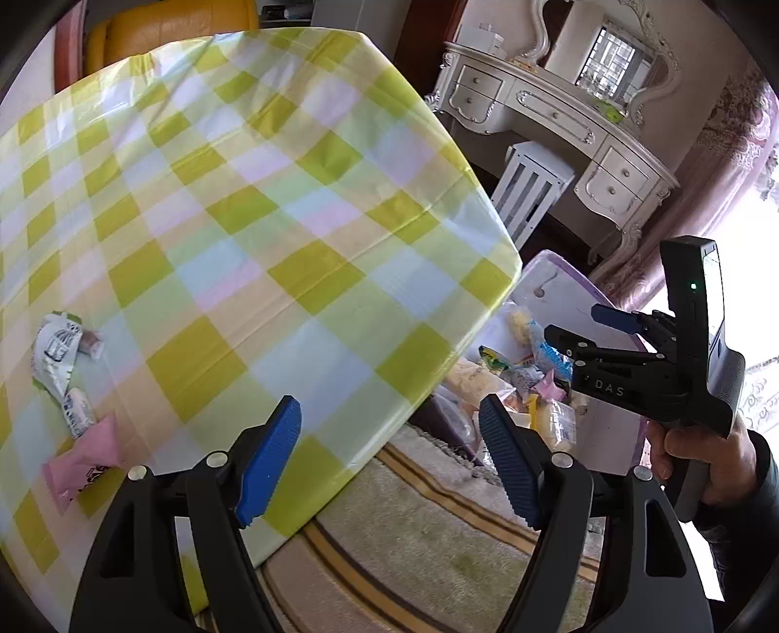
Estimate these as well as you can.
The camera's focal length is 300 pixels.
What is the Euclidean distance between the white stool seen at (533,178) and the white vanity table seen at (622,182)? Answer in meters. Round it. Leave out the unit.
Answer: 0.41
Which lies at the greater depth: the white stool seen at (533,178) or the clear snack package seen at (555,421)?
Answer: white stool
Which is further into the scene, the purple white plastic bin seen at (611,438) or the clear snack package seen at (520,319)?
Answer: clear snack package
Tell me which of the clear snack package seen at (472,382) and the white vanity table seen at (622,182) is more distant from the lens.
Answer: white vanity table
